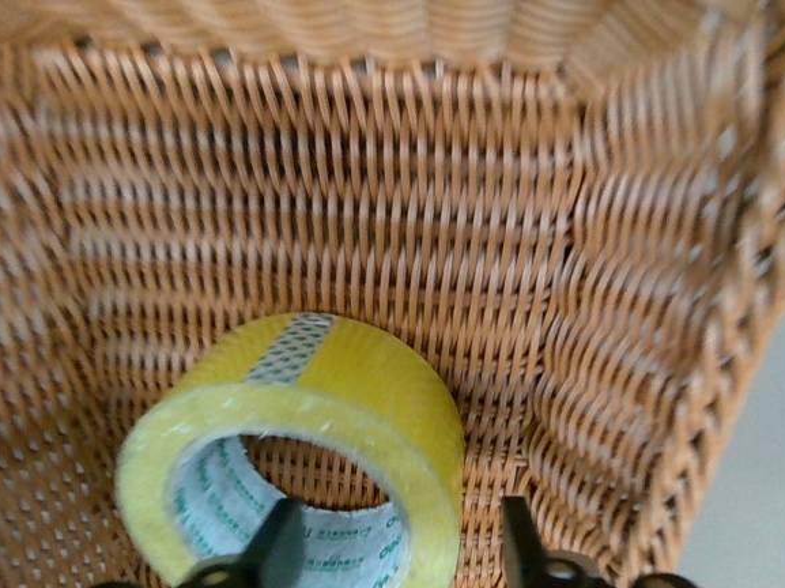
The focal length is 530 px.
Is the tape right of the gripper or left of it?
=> Left
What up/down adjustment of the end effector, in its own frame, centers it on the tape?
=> Up: 0.046 metres
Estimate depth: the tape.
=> 0.151 metres
